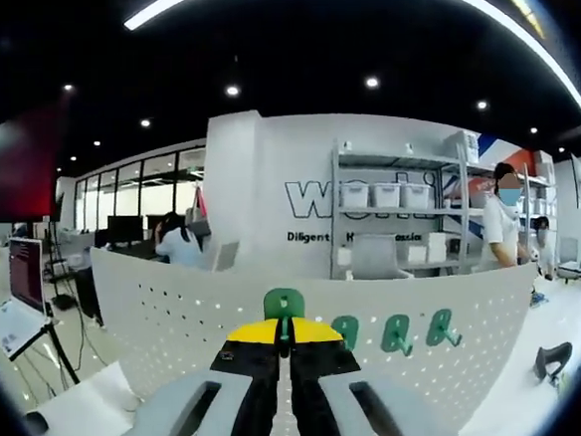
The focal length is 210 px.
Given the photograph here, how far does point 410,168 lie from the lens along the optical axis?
2.32m

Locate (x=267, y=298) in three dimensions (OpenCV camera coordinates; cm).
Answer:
(-1.4, 5.0, 12.3)

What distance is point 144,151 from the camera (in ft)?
11.72

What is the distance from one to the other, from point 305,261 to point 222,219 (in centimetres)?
116.8

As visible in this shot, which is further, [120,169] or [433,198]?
[120,169]

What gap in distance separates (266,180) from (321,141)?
0.89 metres

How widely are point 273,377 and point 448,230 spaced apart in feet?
9.96

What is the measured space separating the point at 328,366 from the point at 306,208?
2.57 meters

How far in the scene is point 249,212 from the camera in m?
2.46

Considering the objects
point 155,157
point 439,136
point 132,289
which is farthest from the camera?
point 155,157

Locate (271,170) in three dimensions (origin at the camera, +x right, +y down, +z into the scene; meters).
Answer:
(-0.251, -0.617, 2.692)

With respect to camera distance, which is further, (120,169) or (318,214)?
(120,169)

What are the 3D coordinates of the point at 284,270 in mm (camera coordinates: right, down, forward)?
(-81, 671, 2646)

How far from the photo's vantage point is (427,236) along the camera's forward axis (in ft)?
6.41

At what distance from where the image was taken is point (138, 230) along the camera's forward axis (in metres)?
2.25

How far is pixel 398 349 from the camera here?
162mm

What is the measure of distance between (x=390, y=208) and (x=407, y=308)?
6.412 ft

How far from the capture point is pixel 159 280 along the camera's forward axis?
21.0 cm

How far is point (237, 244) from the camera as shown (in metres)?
2.02

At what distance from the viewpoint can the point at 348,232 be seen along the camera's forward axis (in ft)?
8.28

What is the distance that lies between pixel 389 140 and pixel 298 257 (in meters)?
1.95

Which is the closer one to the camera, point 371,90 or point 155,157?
point 371,90

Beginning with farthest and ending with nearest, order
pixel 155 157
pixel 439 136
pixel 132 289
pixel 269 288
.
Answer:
pixel 155 157 > pixel 439 136 > pixel 132 289 > pixel 269 288
